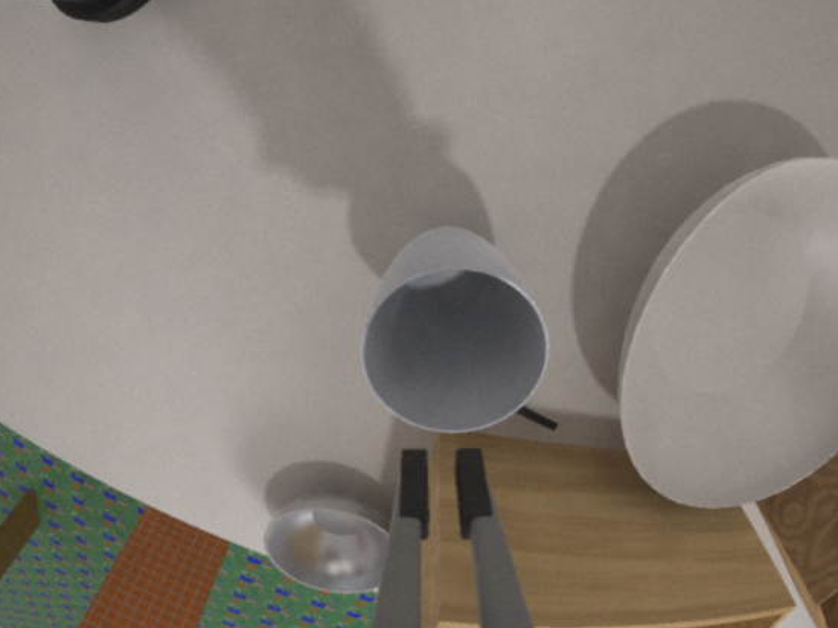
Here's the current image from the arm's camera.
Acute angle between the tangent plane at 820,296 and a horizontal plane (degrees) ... 46 deg
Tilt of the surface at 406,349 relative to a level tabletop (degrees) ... 84 deg
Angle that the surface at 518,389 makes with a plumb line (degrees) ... 1 deg
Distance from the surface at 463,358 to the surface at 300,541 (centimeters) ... 23cm
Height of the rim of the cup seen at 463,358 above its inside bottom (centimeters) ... 10cm
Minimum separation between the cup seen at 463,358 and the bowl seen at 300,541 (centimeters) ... 14cm
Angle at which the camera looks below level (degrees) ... 66 deg
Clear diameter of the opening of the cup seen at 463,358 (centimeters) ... 7cm
